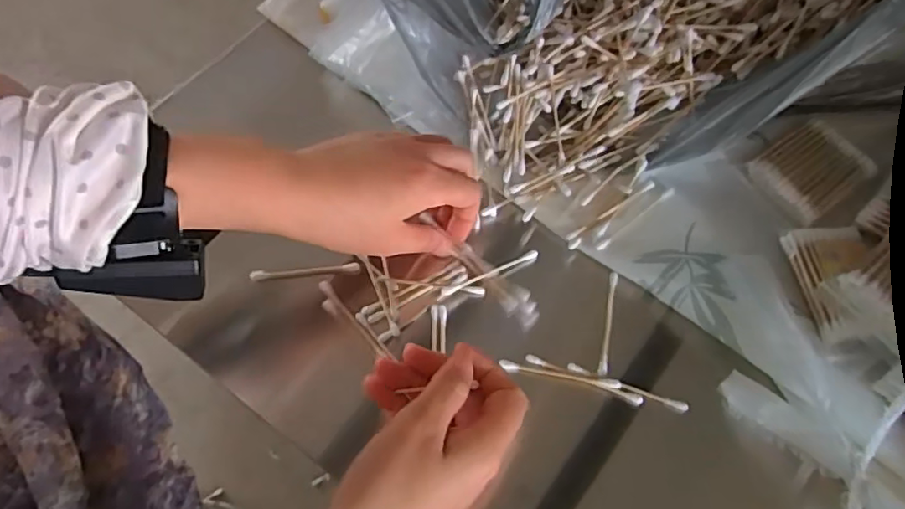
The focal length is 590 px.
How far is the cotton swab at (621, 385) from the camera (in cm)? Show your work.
Edges: (567, 368), (688, 410)
True span ≈ 7.6 cm
Span in the image = √((688 − 567)² + (410 − 368)²) = 128 px
Distance = focal length × true span / span in the image = 590 × 7.6 / 128 = 35.0 cm
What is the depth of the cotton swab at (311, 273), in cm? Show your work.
Edges: (249, 276), (361, 266)
True span ≈ 7.5 cm
Span in the image = √((361 − 249)² + (276 − 266)²) = 112 px
Distance = focal length × true span / span in the image = 590 × 7.5 / 112 = 39.5 cm
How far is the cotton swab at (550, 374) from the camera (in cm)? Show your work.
Edges: (498, 362), (643, 401)
True span ≈ 9.0 cm
Span in the image = √((643 − 498)² + (401 − 362)²) = 150 px
Distance = focal length × true span / span in the image = 590 × 9.0 / 150 = 35.4 cm
